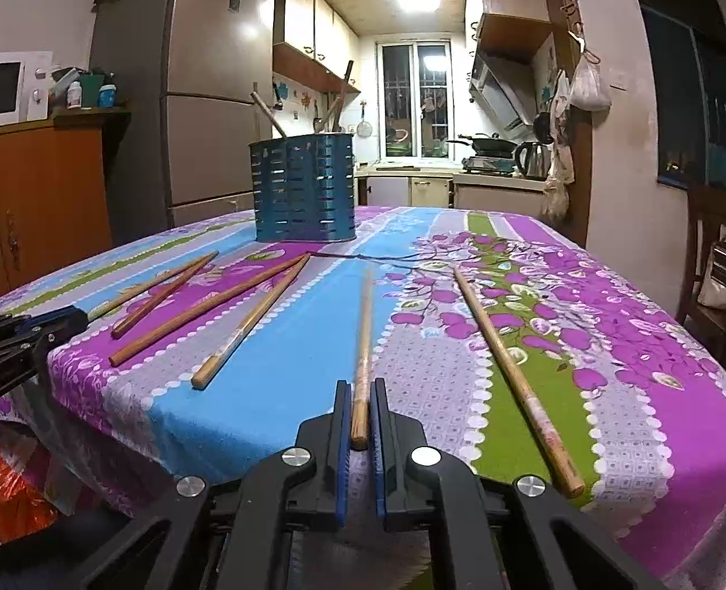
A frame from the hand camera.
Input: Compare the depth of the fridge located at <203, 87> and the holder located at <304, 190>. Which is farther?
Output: fridge
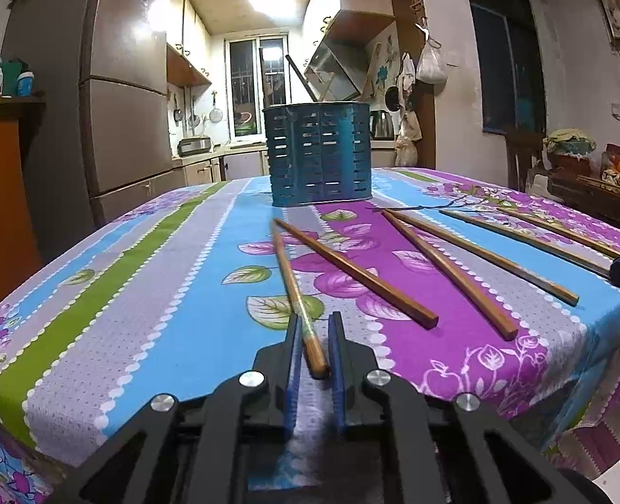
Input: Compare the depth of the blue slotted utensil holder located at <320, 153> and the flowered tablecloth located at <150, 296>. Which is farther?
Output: blue slotted utensil holder
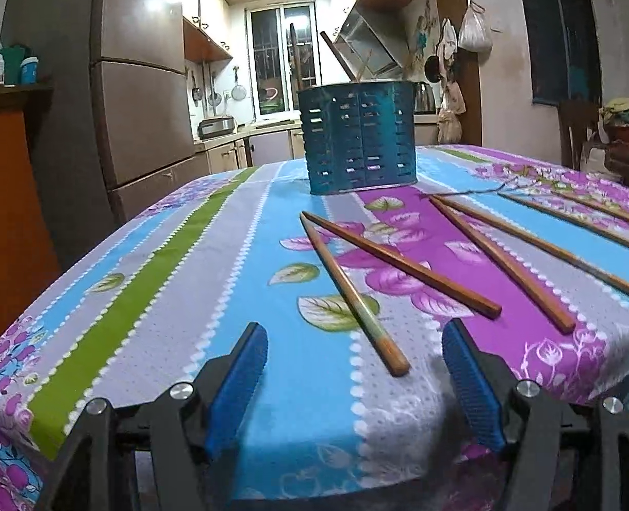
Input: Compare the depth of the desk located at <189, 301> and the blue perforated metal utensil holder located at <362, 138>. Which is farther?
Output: blue perforated metal utensil holder
